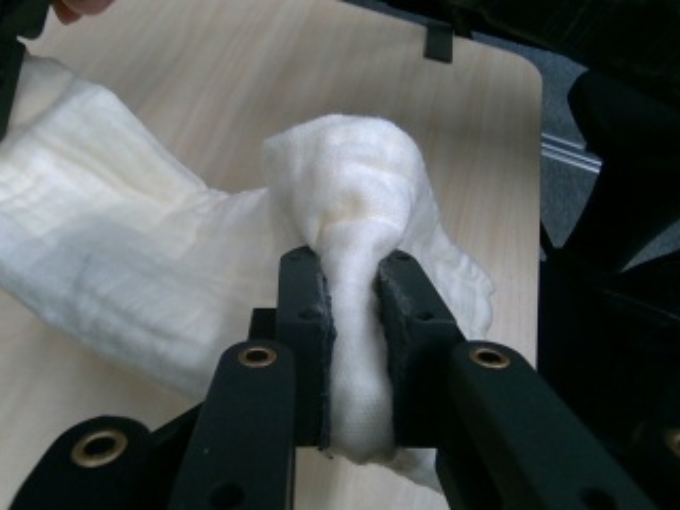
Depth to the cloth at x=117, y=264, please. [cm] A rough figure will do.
11 cm
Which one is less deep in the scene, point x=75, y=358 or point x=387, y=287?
point x=387, y=287
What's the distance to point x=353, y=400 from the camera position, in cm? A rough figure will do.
9 cm
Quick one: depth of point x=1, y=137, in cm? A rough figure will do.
13 cm
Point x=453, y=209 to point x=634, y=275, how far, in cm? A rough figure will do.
16 cm
